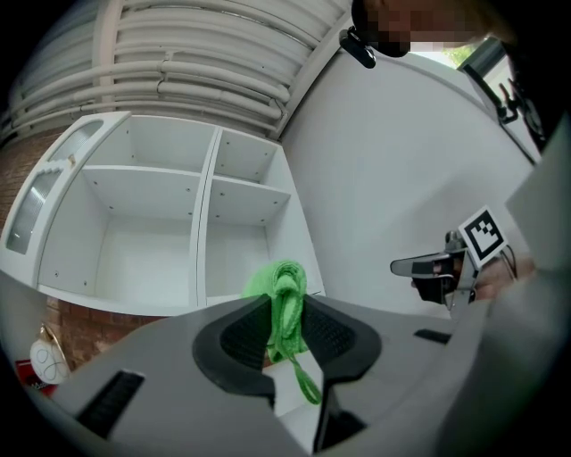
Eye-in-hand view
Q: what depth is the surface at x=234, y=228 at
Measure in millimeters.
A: 550 mm.
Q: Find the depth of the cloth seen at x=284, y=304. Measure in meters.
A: 0.099 m.
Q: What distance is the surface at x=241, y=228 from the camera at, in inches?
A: 22.3 in.
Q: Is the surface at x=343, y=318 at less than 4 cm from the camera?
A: No.
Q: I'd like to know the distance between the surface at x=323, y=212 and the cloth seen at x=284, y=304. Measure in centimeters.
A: 73.8 cm.
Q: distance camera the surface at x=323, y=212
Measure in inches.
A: 30.8 in.
